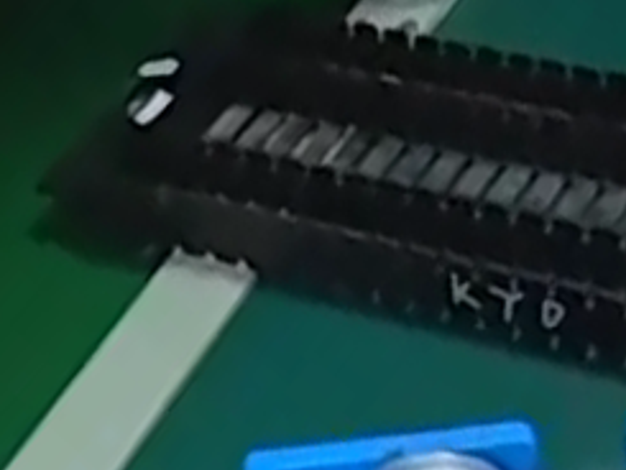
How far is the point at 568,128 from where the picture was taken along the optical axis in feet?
2.241

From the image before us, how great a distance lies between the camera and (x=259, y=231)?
665 millimetres

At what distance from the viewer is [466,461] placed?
0.468m

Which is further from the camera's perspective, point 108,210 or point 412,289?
point 108,210

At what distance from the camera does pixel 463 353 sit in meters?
0.630

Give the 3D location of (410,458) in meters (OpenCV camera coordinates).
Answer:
(0.028, 0.065, 0.472)

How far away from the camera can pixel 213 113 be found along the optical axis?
0.773 metres

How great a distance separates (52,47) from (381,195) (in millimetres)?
496

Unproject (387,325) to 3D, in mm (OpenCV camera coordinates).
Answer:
(29, 35, 638)

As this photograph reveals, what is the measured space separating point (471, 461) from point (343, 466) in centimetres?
3.8

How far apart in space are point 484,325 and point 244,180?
12.9 centimetres

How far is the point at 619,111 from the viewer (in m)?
0.676

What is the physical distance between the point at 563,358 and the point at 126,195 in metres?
0.197

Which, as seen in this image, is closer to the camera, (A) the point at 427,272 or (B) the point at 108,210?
(A) the point at 427,272

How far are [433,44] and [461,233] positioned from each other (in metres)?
0.118

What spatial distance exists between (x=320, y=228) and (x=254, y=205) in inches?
2.04

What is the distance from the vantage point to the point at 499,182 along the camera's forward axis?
0.710 meters

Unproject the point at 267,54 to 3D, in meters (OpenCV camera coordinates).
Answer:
(-0.020, -0.079, 0.739)

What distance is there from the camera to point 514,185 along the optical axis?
70.6cm

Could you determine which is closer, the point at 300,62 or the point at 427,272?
the point at 427,272

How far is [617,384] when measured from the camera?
603mm
